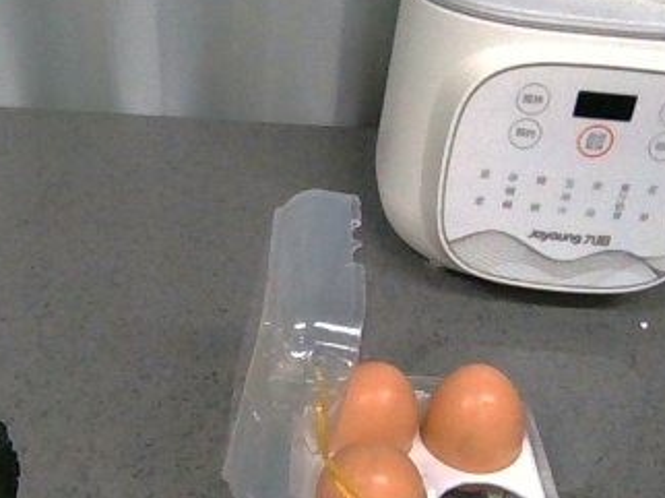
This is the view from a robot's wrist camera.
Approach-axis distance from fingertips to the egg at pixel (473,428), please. About 6.9 inches
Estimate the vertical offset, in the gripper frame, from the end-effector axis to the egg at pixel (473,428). 5.7 inches down
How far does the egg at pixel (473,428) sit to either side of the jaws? 2.7 inches right
